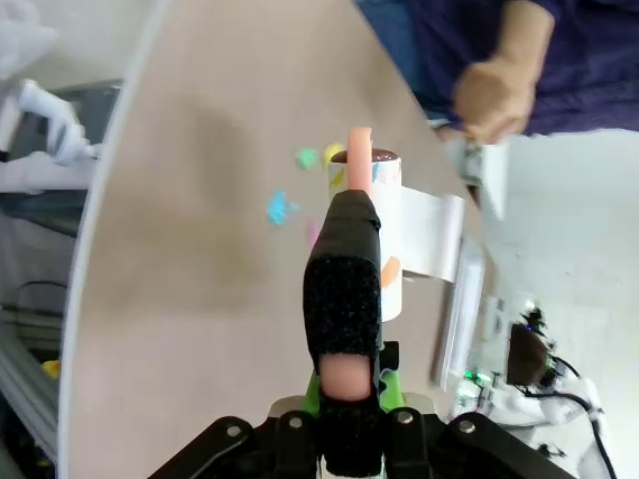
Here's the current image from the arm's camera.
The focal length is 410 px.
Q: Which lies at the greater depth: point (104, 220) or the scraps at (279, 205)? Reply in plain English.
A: Of point (104, 220) and the scraps at (279, 205), the one with the larger depth is the scraps at (279, 205).
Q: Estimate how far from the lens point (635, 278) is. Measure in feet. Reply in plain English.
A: Along the camera's viewing axis, point (635, 278) is 10.1ft out.
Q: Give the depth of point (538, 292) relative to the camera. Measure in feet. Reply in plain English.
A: From the viewpoint of this photo, point (538, 292) is 11.8ft away.
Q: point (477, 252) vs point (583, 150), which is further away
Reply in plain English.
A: Between point (477, 252) and point (583, 150), the more distant from the lens is point (583, 150).
